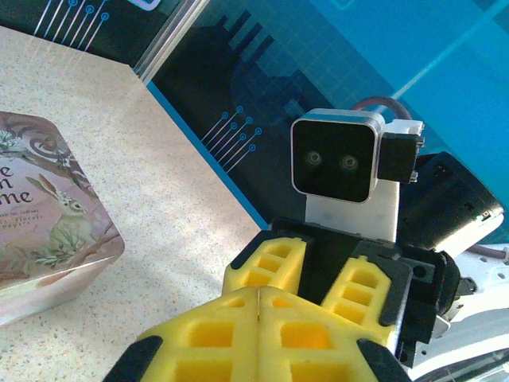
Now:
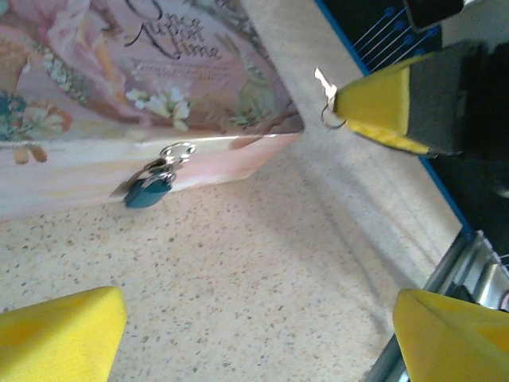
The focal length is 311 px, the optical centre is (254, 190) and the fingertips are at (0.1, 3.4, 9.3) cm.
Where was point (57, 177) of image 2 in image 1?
out of view
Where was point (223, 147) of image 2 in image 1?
[30, 289]
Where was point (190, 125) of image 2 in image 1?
out of view
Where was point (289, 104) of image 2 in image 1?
[109, 228]
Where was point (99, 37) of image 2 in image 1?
out of view
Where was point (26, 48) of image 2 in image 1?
out of view
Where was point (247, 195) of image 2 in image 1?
[80, 313]
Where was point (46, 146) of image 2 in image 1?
out of view
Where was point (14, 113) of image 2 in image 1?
out of view
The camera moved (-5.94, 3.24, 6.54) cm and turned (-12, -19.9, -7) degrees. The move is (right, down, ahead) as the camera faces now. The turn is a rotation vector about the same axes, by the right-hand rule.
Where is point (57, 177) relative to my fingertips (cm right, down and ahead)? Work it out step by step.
Match in image 1: out of view, so can't triangulate
Depth by eye ≈ 15.6 cm
Right of the camera = (x - centre x) · depth / focal length = (57 - 254) · 15.6 / 311 = -9.9 cm
Down from the camera = (y - centre y) · depth / focal length = (177 - 190) · 15.6 / 311 = -0.7 cm
Offset = (right, down, depth) - fingertips = (-9.9, -0.7, 15.6) - (0.1, 3.4, 9.3) = (-10.0, -4.1, 6.3) cm
Between the fingers? no
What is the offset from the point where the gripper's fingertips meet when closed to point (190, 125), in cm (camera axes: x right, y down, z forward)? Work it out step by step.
Match in image 1: out of view, so can't triangulate
Depth by eye ≈ 18.4 cm
Right of the camera = (x - centre x) · depth / focal length = (190 - 254) · 18.4 / 311 = -3.8 cm
Down from the camera = (y - centre y) · depth / focal length = (125 - 190) · 18.4 / 311 = -3.8 cm
Offset = (right, down, depth) - fingertips = (-3.8, -3.8, 18.4) - (0.1, 3.4, 9.3) = (-3.9, -7.2, 9.1) cm
Between the fingers? no
